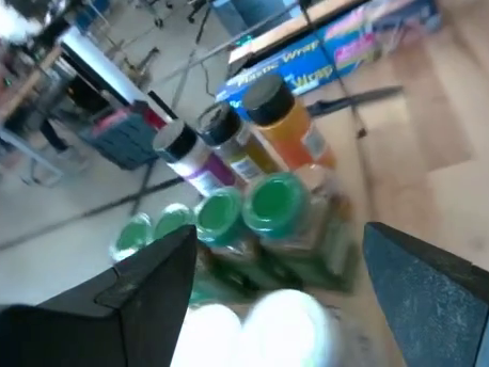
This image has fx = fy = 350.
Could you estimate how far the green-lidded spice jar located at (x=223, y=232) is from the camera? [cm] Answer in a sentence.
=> From the viewpoint of this photo, the green-lidded spice jar located at (x=223, y=232) is 22.7 centimeters away.
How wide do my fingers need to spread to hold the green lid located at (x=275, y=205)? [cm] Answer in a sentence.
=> A grasp on the green lid located at (x=275, y=205) requires a jaw opening of about 4.1 centimeters.
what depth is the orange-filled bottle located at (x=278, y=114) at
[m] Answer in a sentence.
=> The estimated depth of the orange-filled bottle located at (x=278, y=114) from the camera is 0.299 meters.
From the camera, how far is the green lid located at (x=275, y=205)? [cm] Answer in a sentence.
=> The green lid located at (x=275, y=205) appears at a camera distance of 21.5 centimeters.
